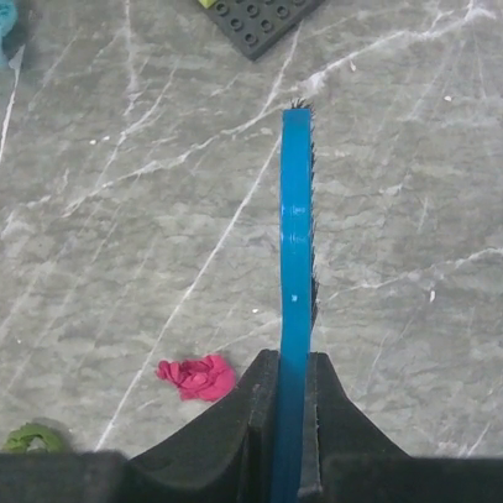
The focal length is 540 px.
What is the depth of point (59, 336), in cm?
39.0
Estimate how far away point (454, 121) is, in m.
0.41
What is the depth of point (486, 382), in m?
0.39
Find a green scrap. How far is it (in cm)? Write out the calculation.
Location: (30, 433)
Endpoints: (7, 438), (60, 437)
Size in pixels = √((60 - 7)² + (438 - 437)²) = 53 px
Real size ≈ 3.7 cm
Distance from the camera = focal length × real size / size in pixels = 540 × 3.7 / 53 = 37.7 cm
